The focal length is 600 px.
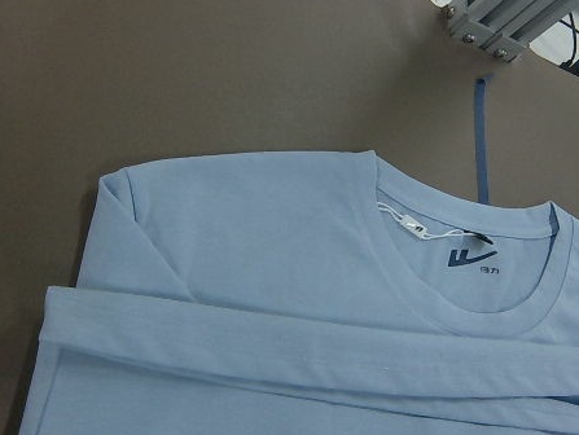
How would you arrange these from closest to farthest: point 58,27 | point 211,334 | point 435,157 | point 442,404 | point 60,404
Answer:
point 60,404 → point 211,334 → point 58,27 → point 442,404 → point 435,157

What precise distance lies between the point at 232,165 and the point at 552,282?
0.248m

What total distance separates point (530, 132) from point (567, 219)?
7.6 centimetres

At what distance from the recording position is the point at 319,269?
34.7 centimetres

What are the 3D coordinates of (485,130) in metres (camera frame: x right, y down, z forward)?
(0.151, -0.067, 0.457)

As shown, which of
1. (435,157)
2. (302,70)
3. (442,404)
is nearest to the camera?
(442,404)

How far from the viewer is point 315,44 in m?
0.410

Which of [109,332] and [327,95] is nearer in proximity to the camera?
[109,332]

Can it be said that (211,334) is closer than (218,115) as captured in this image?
Yes

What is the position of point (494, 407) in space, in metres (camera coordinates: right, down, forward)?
(0.124, 0.115, 0.368)

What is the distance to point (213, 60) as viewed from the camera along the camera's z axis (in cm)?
36.7

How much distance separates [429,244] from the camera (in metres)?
0.391

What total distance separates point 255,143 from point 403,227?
110mm

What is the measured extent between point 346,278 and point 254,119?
11.1 centimetres

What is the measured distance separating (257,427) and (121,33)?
9.00 inches

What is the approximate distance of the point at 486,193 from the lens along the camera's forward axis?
1.422 feet

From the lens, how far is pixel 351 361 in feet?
1.097

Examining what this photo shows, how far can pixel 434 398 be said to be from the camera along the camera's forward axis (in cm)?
35.2

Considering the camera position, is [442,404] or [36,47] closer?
[36,47]

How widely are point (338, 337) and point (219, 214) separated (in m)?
0.094

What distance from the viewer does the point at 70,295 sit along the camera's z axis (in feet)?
0.908

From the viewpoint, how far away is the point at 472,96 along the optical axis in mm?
464

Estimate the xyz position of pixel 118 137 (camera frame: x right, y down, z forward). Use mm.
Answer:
(-91, -43, 322)
